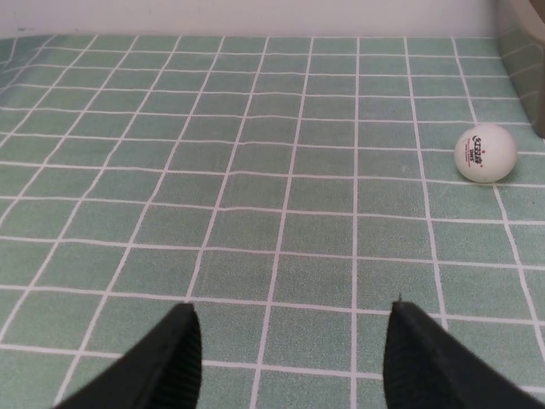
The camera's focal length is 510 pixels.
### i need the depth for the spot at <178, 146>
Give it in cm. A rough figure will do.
approximately 41 cm

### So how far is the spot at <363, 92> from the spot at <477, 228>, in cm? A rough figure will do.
approximately 19 cm

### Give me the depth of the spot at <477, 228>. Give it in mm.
approximately 327 mm

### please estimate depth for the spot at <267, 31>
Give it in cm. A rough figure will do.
approximately 57 cm

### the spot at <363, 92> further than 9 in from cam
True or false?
true

